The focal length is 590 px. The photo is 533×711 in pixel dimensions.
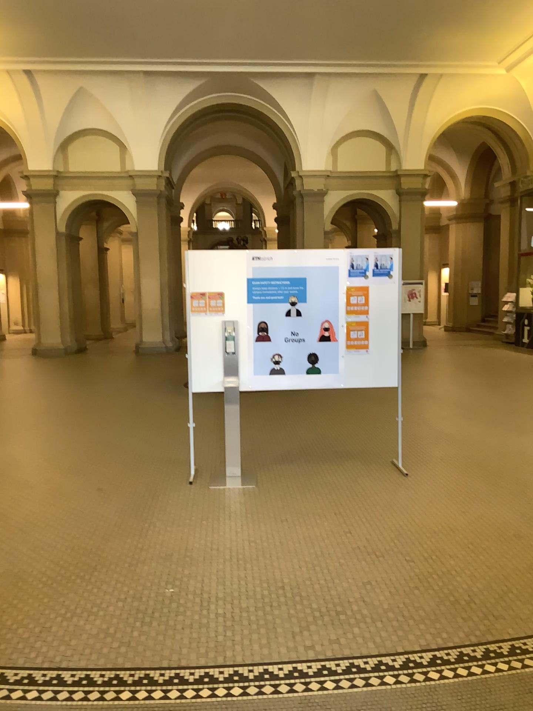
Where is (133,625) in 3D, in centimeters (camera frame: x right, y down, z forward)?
(-62, 131, 278)

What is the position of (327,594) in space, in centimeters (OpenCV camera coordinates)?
(32, 127, 303)

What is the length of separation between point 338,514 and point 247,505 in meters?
0.67

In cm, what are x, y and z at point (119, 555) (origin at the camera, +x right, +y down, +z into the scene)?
(-87, 124, 352)

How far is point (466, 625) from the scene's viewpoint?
2.74 m

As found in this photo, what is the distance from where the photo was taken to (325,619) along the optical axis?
2.80 metres

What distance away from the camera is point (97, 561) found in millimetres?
3449

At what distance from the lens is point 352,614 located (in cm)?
285

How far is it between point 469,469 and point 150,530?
259cm

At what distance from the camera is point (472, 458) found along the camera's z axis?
4980 millimetres

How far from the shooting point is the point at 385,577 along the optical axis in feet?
10.5

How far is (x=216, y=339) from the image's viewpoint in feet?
16.3

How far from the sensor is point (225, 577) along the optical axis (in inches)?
127

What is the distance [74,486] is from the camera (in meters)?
4.62

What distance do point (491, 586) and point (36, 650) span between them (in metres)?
2.26

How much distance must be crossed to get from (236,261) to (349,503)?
7.06ft
